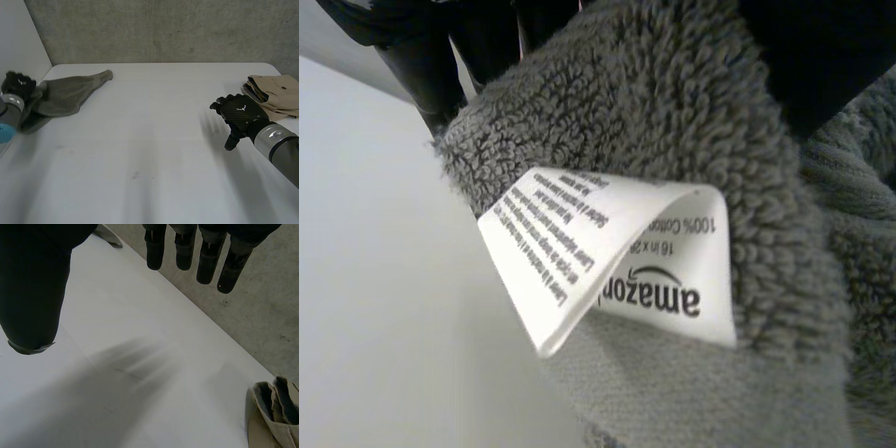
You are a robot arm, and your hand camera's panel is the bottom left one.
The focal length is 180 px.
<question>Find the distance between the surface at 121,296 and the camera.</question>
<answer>0.395 metres</answer>
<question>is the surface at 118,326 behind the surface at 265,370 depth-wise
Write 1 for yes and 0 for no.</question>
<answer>0</answer>
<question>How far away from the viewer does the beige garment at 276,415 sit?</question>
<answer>0.294 metres</answer>
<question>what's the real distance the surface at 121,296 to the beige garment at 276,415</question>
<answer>0.353 metres</answer>
